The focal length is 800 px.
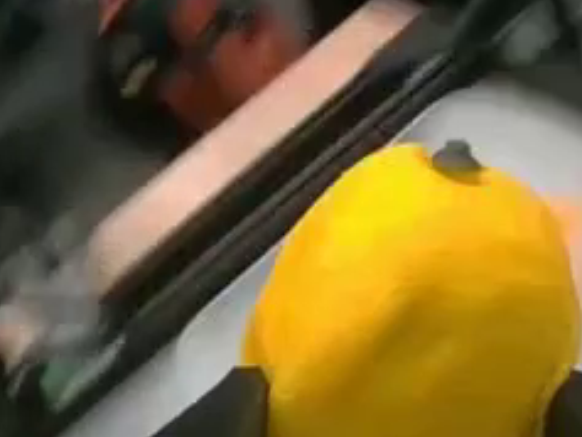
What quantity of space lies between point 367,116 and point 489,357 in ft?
1.507

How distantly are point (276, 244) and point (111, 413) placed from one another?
14.1cm

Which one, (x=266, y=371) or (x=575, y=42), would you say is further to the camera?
(x=575, y=42)

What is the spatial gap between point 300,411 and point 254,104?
55.0 cm

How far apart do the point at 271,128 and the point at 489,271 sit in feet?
1.647

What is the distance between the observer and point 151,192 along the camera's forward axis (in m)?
0.617

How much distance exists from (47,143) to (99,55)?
3.526ft

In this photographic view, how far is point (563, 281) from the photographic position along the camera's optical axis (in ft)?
0.326

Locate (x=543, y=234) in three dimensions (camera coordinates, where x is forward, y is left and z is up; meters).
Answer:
(0.100, -0.032, -0.002)

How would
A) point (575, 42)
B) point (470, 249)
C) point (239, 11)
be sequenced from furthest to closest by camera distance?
1. point (239, 11)
2. point (575, 42)
3. point (470, 249)

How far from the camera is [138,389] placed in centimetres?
47.4

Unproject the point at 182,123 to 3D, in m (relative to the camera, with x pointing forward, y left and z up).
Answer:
(2.042, 0.269, 0.236)

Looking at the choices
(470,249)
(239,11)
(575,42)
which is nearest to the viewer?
(470,249)

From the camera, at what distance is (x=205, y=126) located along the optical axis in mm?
2021

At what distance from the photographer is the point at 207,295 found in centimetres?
49.2

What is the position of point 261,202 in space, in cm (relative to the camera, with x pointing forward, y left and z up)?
(53.4, 1.9, 1.0)

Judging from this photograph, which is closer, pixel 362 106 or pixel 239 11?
pixel 362 106

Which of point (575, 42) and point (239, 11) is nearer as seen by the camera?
point (575, 42)

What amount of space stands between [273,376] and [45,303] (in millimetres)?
443

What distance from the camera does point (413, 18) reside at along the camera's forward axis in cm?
55.6

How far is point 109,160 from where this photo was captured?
8.619 ft

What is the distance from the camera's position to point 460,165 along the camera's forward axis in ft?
0.337

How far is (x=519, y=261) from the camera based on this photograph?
0.310ft
